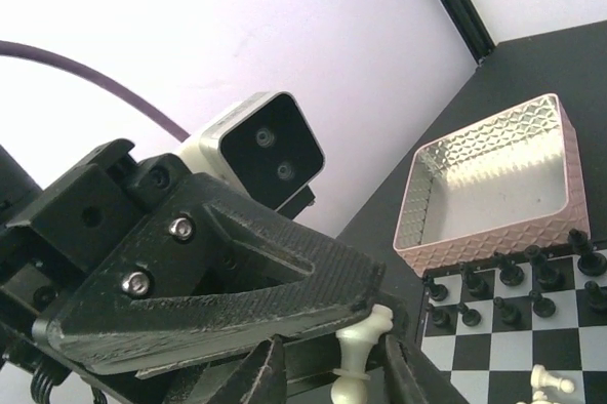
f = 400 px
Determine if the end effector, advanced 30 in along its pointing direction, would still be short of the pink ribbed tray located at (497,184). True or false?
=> False.
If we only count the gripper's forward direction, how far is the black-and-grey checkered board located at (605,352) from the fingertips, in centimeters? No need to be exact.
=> 13 cm in the pointing direction.
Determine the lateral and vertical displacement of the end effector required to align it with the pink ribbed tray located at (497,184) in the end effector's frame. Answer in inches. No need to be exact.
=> The sideways and vertical offset from the gripper's axis to the pink ribbed tray located at (497,184) is 7 in to the right and 3 in down.
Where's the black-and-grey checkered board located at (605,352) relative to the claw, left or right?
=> Confirmed: right.
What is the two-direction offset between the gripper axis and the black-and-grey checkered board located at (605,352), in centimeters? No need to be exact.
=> In the gripper frame, pointing the fingers straight at the black-and-grey checkered board located at (605,352) calls for a shift of 18 cm to the right and 12 cm down.
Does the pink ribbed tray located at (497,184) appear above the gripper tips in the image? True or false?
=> True.
